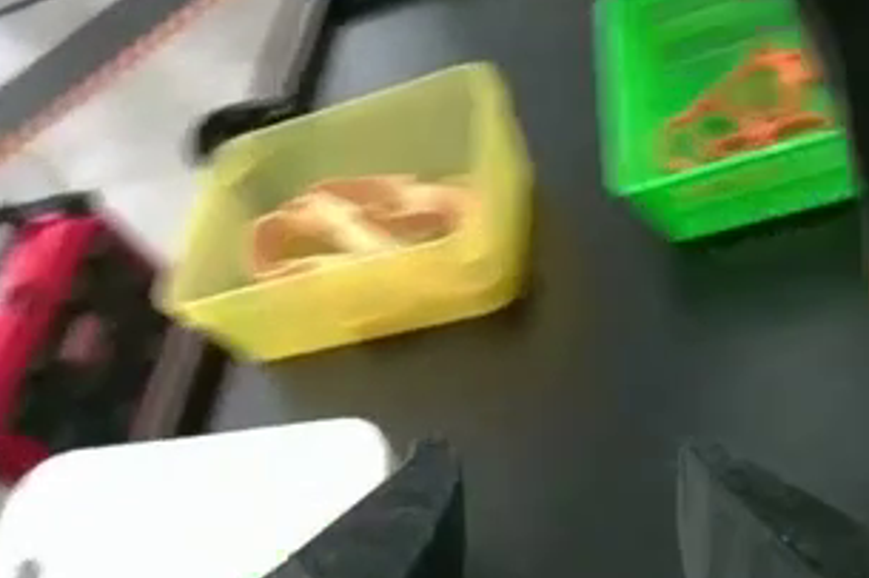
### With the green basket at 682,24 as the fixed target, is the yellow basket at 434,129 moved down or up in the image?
Up

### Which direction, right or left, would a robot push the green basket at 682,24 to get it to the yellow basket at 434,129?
Left

